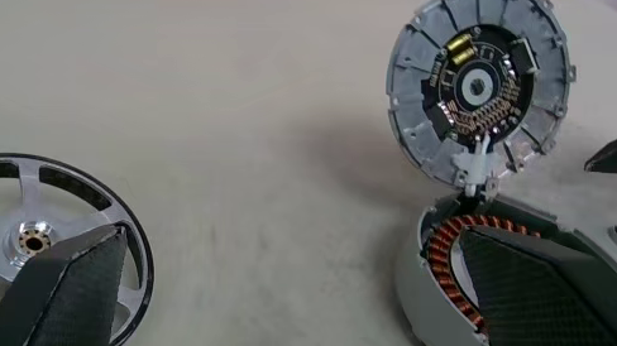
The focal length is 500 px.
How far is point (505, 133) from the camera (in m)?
0.206
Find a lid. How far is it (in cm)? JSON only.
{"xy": [481, 75], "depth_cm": 20.0}
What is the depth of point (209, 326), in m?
0.173
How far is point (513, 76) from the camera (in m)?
0.202
